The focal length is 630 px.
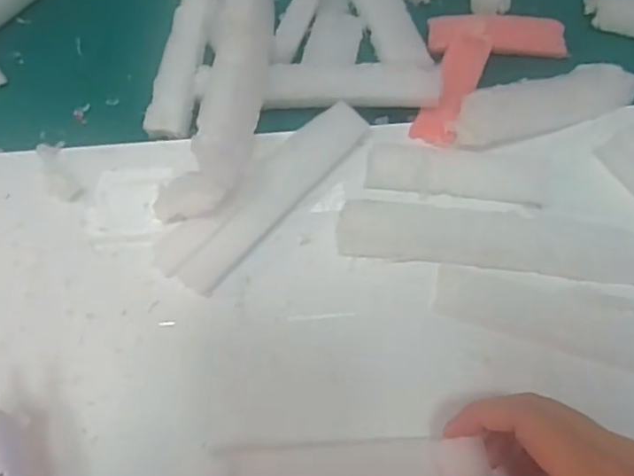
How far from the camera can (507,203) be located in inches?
15.54

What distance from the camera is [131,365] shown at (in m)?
0.353

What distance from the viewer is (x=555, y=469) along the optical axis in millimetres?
274

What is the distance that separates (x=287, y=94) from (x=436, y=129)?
0.328ft

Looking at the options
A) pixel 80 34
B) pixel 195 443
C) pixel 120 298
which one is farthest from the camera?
pixel 80 34

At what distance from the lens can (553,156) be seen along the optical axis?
0.411 meters

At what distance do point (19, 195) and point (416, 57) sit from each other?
282 mm

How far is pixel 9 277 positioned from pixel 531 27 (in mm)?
391

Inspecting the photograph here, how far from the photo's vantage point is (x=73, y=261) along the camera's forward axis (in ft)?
1.258

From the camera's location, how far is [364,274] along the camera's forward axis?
0.380 metres

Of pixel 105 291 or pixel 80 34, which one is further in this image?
pixel 80 34

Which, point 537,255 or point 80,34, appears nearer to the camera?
point 537,255

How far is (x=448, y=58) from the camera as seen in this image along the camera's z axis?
43.7 cm

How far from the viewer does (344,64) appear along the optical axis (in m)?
0.436

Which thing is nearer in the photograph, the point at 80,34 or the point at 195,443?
the point at 195,443

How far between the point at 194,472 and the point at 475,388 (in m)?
0.156

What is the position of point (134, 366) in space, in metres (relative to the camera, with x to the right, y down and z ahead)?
(-0.103, 0.072, 0.353)

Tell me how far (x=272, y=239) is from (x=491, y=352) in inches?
5.58

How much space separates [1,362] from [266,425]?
0.507ft

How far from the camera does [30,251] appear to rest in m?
0.384

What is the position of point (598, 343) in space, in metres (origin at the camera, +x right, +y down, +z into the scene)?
(0.157, 0.059, 0.366)

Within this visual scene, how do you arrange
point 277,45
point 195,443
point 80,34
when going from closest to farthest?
point 195,443, point 277,45, point 80,34

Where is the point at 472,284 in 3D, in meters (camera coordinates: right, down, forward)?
(0.090, 0.027, 0.374)
